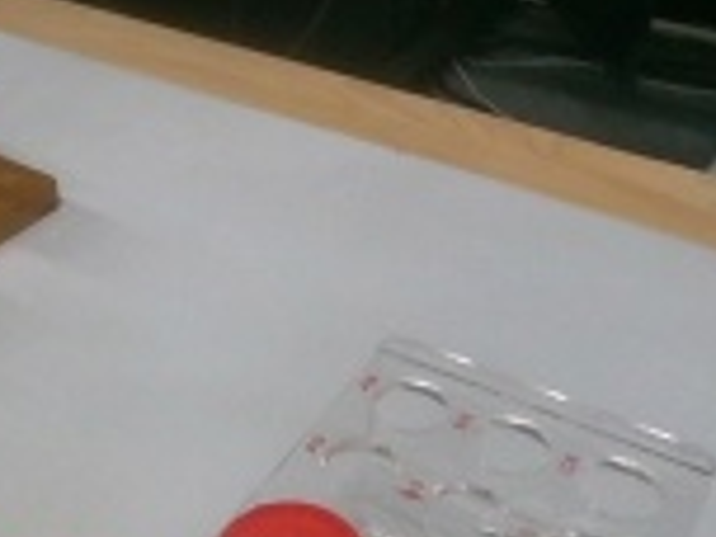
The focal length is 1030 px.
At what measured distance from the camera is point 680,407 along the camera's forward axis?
353 millimetres

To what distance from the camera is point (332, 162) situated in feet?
1.572

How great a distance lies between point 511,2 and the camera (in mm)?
2227

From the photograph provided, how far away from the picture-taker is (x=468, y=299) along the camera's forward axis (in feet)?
1.302

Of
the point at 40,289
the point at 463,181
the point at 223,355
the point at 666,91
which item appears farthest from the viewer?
the point at 666,91

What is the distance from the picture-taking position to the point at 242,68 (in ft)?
1.988

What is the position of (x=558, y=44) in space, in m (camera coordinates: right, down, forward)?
(0.386, -0.447, 2.181)

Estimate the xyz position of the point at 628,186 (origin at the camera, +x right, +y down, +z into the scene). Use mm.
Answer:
(123, -38, 512)

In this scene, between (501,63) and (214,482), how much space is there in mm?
1882

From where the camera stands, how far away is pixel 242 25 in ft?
5.514

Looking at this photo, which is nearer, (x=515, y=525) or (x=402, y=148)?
(x=515, y=525)

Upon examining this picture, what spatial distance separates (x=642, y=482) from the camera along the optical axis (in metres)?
0.227

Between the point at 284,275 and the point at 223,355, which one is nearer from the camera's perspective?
the point at 223,355

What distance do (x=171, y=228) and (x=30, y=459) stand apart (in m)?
0.140

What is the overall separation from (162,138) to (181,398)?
0.615 ft

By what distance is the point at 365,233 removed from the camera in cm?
43.0

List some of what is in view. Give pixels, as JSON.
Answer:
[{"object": "clear plastic rack", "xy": [515, 529]}]

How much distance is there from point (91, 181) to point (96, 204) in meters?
0.020
